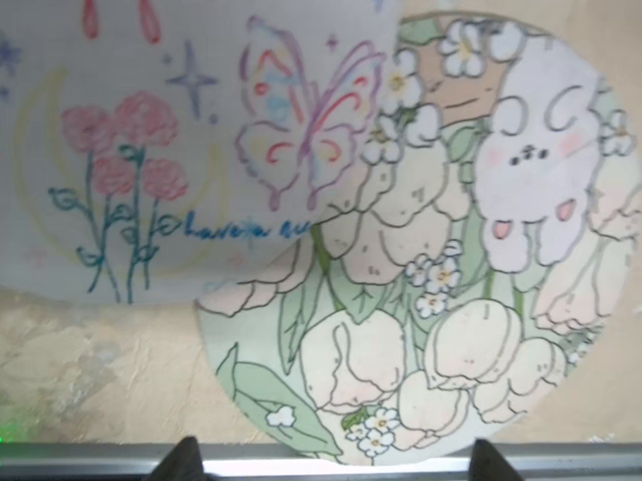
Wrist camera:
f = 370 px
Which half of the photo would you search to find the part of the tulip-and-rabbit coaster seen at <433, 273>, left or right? right
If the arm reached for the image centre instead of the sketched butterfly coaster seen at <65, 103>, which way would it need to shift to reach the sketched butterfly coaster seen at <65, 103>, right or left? left
